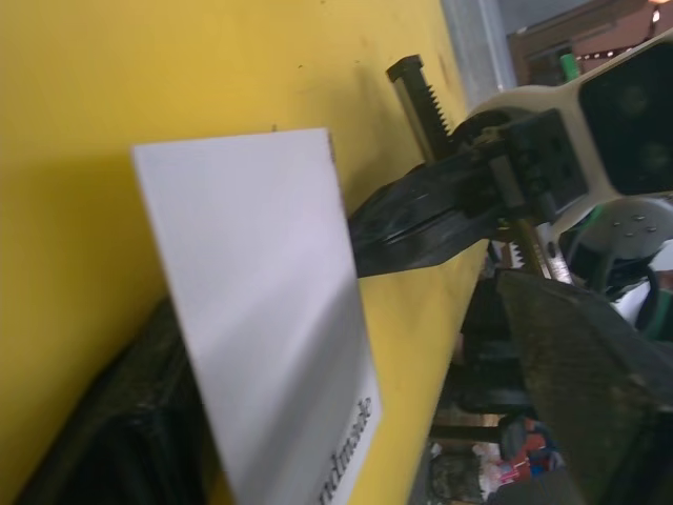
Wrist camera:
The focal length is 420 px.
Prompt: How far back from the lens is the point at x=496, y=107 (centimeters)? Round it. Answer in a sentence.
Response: The z-distance from the camera to the point at x=496, y=107 is 16 centimeters.

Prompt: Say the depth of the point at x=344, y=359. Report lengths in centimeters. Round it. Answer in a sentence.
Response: Seen from the camera, the point at x=344, y=359 lies at a depth of 9 centimeters.

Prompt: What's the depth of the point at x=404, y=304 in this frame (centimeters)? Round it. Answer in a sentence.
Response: The point at x=404, y=304 lies at roughly 18 centimeters from the camera.

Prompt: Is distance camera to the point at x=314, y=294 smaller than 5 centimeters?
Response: nope

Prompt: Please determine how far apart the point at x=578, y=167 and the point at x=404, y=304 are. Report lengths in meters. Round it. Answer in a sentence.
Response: The 3D distance between the point at x=578, y=167 and the point at x=404, y=304 comes to 0.08 meters.

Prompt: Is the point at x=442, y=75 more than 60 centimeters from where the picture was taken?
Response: nope

